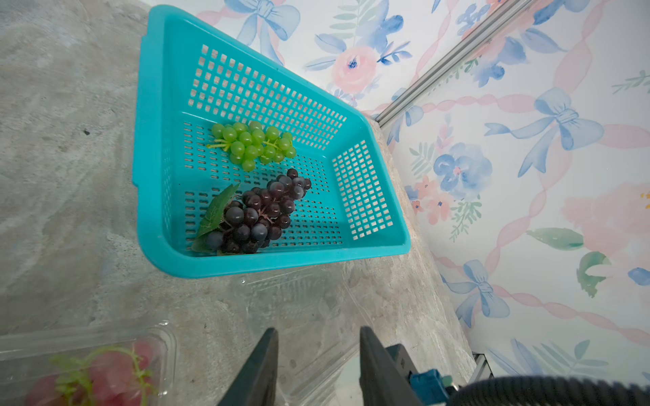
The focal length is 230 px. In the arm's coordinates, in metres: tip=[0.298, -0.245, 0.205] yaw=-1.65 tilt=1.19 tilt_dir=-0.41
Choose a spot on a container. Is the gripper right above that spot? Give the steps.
Container: pixel (57, 367)
Where the gripper would land: (195, 357)
Gap right in the image ≈ -0.093 m
Gap up in the image ≈ -0.009 m
Image right, in the arm's axes = (cos(yaw), sin(yaw)) = (cos(-1.65), sin(-1.65)) = (-0.079, -0.997)
Image up, in the arm's axes = (-sin(yaw), cos(yaw)) = (0.997, -0.079)
Move = gap right × image right + gap up × image up = -0.093 × (-0.079, -0.997) + (-0.009) × (0.997, -0.079) = (-0.002, 0.093) m
Target = tip + move = (0.298, -0.245) + (-0.002, 0.093) = (0.296, -0.152) m
Length of the move = √((-0.002)² + 0.093²) = 0.093 m
Lined up (within 0.02 m)? 0.093 ≥ 0.02, so no
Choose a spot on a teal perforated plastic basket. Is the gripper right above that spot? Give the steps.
Teal perforated plastic basket: pixel (206, 81)
Where the gripper would land: (195, 357)
Gap right in the image ≈ -0.084 m (measured parallel to the ground, though from here the point appears right of the landing spot)
Gap up in the image ≈ 0.275 m
Image right, in the arm's axes = (cos(yaw), sin(yaw)) = (cos(-1.65), sin(-1.65)) = (-0.079, -0.997)
Image up, in the arm's axes = (-sin(yaw), cos(yaw)) = (0.997, -0.079)
Move = gap right × image right + gap up × image up = -0.084 × (-0.079, -0.997) + 0.275 × (0.997, -0.079) = (0.281, 0.062) m
Target = tip + move = (0.298, -0.245) + (0.281, 0.062) = (0.579, -0.183) m
Length of the move = √(0.281² + 0.062²) = 0.288 m
Lined up (within 0.02 m)? 0.288 ≥ 0.02, so no
